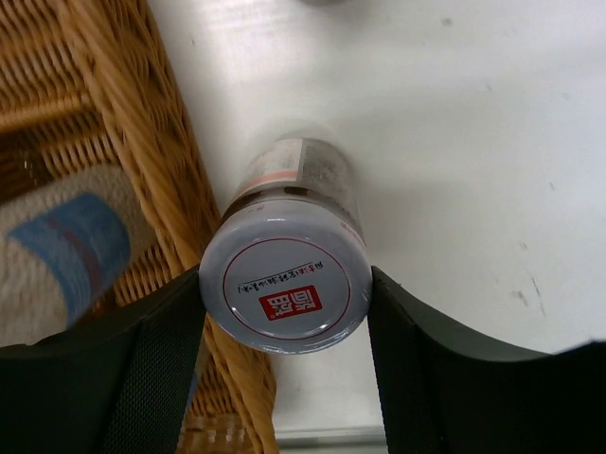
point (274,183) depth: 14 cm
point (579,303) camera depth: 24 cm
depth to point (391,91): 19 cm
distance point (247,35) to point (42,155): 14 cm
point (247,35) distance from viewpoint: 19 cm
